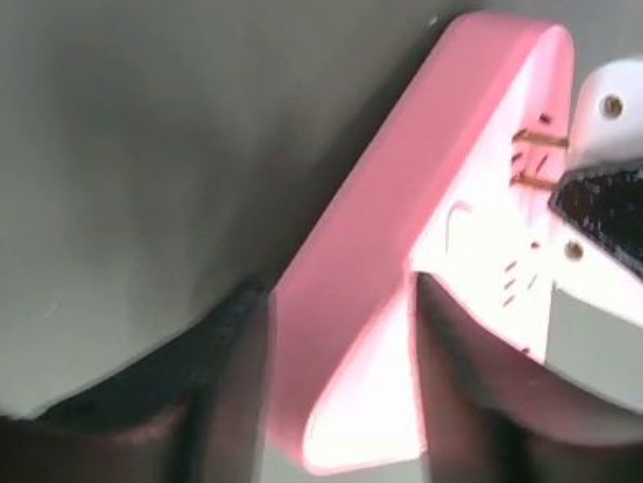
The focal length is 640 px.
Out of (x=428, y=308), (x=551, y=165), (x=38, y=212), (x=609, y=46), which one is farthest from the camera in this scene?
(x=609, y=46)

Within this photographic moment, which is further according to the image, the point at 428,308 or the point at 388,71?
the point at 388,71

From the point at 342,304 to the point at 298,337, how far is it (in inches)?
0.54

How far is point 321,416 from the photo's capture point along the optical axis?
0.15m

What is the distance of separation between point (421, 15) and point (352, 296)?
0.08 meters

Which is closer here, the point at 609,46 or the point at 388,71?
the point at 388,71

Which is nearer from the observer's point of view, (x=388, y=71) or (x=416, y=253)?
(x=416, y=253)

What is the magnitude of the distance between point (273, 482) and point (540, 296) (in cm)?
10.9

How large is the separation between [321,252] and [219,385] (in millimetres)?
81

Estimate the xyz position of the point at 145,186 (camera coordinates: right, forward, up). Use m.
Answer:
(-0.042, 0.155, 0.013)

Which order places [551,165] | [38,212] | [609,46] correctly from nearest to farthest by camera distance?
[38,212]
[551,165]
[609,46]

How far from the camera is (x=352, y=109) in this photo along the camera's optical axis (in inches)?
7.09

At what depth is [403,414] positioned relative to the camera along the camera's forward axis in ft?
0.57

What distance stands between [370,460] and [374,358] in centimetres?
3.2

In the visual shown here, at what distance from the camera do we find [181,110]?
0.501ft

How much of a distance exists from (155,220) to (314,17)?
6.6 cm

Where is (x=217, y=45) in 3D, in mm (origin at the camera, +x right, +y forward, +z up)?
(-25, 151, 47)

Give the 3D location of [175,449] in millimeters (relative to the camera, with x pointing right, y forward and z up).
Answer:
(-15, 68, -21)

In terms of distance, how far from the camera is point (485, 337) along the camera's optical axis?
10.3cm

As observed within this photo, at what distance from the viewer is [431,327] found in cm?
11.2

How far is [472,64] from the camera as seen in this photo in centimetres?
17.0

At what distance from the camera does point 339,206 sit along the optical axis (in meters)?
0.17

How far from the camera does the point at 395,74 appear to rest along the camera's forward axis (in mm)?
183
